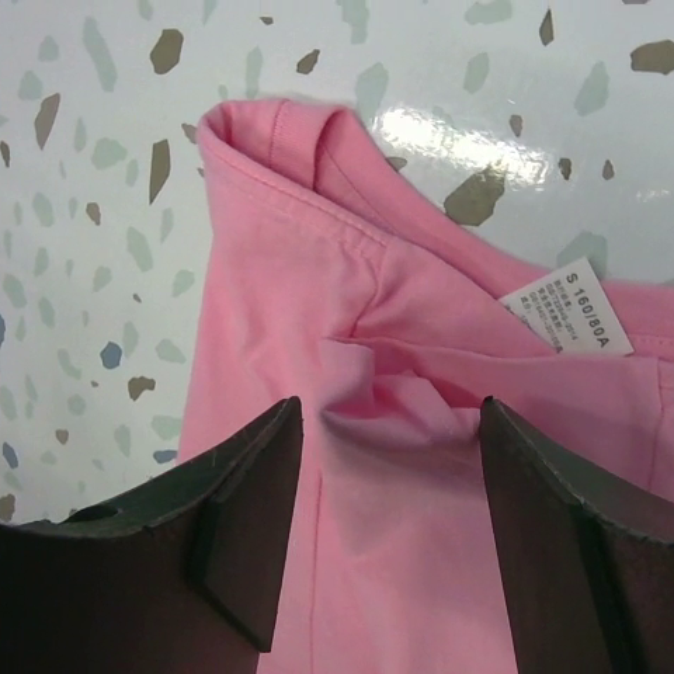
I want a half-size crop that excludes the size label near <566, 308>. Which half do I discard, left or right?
right
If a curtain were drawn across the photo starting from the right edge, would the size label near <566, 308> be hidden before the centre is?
yes
